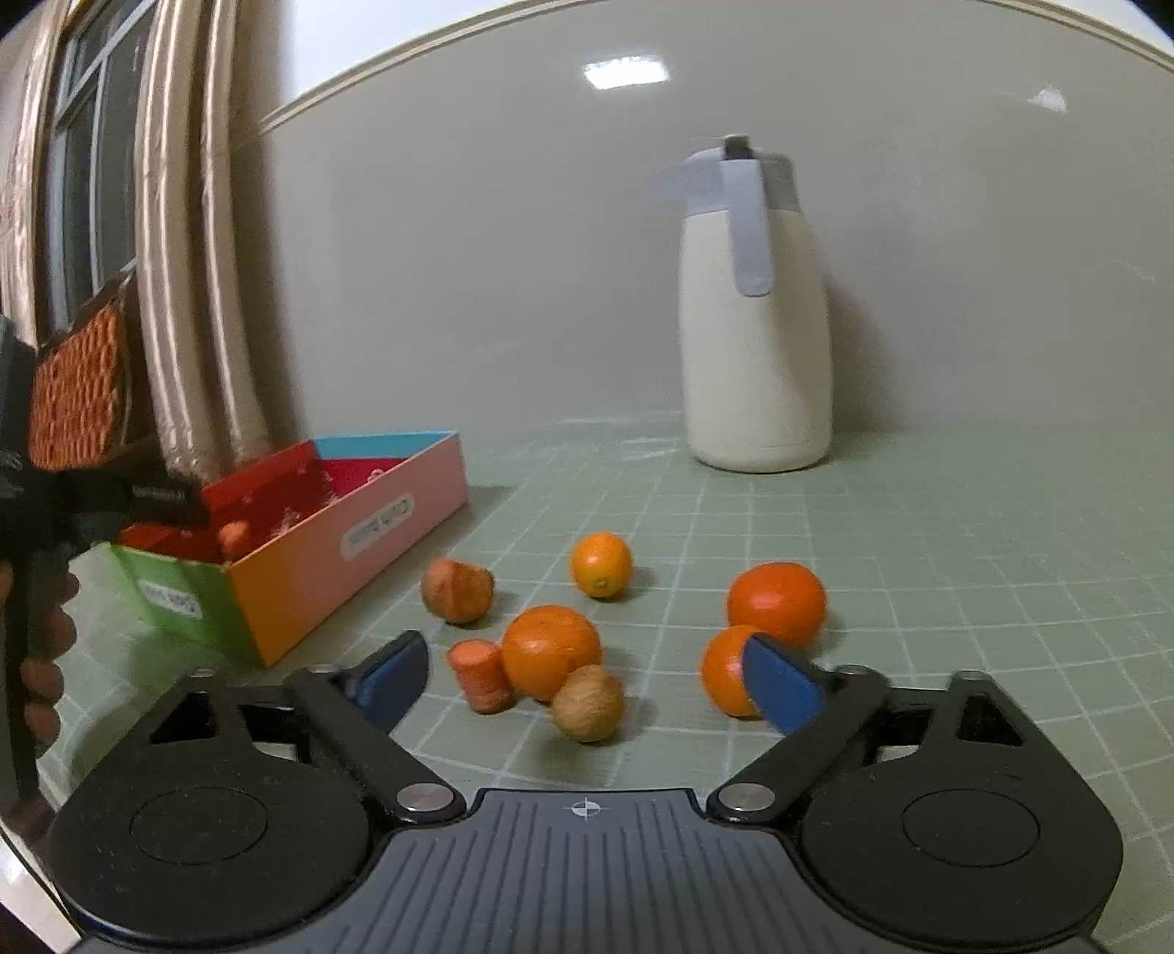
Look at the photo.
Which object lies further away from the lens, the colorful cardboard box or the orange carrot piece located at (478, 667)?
The colorful cardboard box
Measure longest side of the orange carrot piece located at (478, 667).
30 millimeters
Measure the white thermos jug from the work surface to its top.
243 millimeters
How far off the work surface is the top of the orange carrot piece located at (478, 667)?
24 millimeters
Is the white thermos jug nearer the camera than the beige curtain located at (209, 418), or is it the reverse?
The white thermos jug
